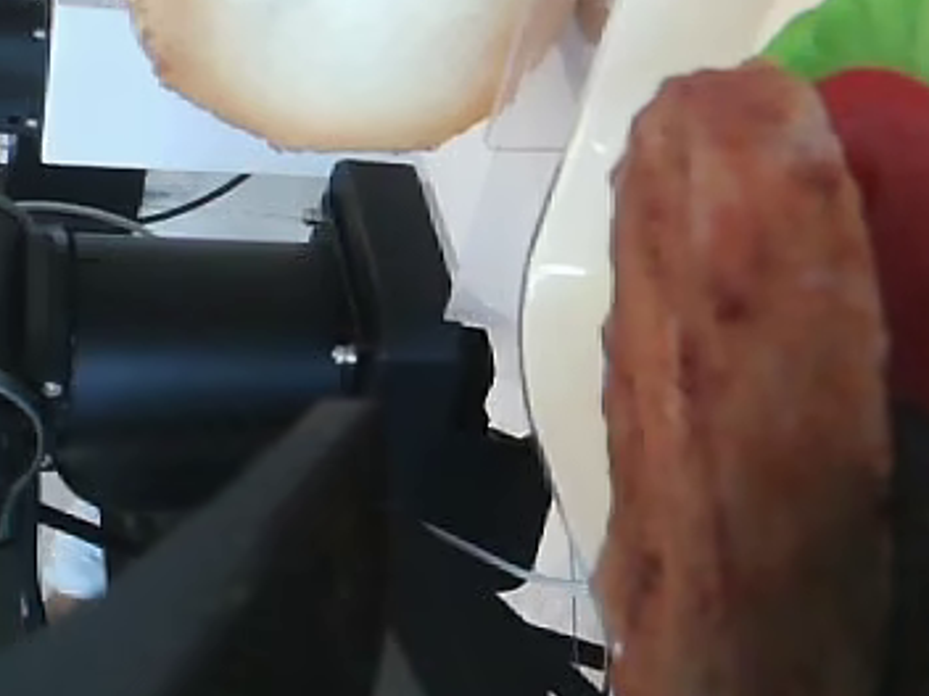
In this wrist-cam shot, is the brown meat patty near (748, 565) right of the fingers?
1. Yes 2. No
1
